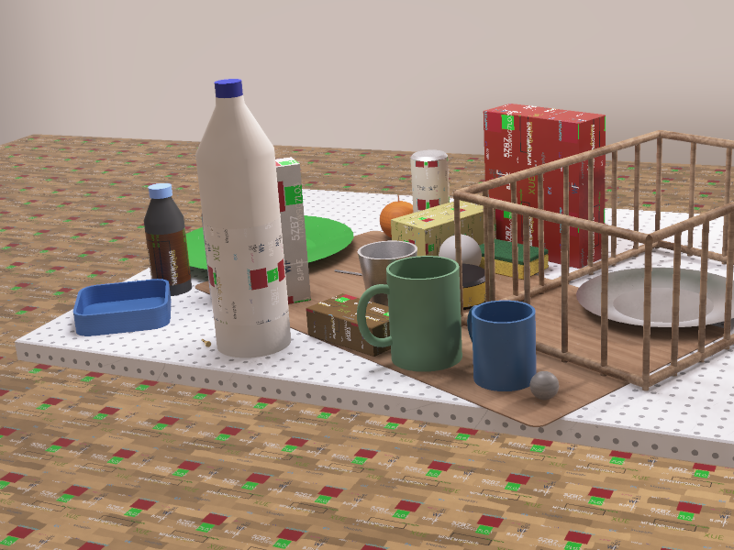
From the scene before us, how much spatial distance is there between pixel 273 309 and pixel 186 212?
13.737 ft

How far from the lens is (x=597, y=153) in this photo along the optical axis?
1.467m

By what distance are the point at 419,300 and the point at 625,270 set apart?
1.219 ft

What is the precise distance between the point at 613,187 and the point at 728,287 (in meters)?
0.306

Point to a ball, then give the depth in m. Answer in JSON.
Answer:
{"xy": [544, 385], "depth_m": 1.156}

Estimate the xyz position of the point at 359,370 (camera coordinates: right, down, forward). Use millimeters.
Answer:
(-9, 106, 1273)

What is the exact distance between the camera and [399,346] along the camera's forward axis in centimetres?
126.1

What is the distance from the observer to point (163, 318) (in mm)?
1434

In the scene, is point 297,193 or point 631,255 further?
point 631,255

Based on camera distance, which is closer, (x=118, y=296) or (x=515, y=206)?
(x=515, y=206)

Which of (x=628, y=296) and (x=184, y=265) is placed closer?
(x=628, y=296)

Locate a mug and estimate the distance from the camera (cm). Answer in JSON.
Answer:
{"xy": [503, 345], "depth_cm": 118.0}

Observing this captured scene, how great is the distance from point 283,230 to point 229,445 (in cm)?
180.2

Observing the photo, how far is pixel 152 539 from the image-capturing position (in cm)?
272.4

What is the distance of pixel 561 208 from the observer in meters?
1.540

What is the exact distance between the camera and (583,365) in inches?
48.57

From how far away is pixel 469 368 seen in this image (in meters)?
1.256

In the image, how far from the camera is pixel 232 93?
1.256 m

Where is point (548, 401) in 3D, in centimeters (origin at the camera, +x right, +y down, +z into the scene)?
(18.3, 12.8, 116.8)
